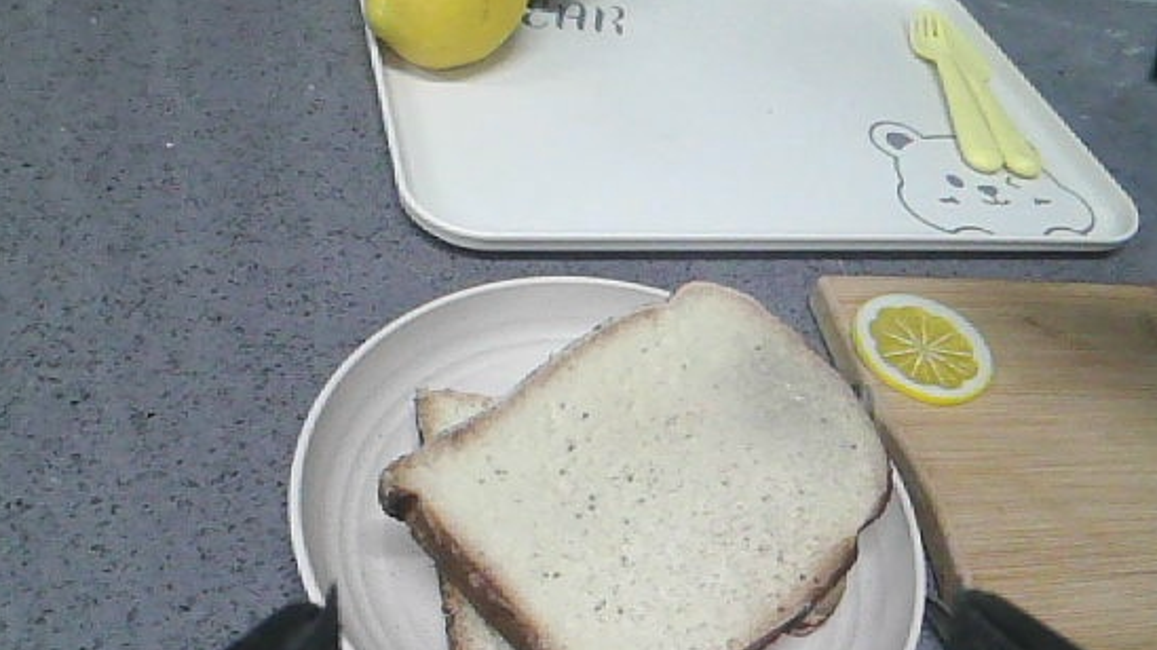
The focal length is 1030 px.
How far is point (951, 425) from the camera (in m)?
0.406
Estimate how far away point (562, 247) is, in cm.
43.0
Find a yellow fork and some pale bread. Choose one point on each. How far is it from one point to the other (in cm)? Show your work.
Yellow fork: at (963, 96), depth ≈ 61.3 cm
Pale bread: at (657, 492), depth ≈ 30.1 cm
Offset across the image ≈ 28.3 cm
Depth offset = 61.3 - 30.1 = 31.2 cm
Total distance = √(offset across the image² + depth offset²) = √(28.3² + 31.2²) = 42.1 cm
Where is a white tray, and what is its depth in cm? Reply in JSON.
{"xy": [742, 134], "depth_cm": 54.0}
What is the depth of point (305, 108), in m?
0.460
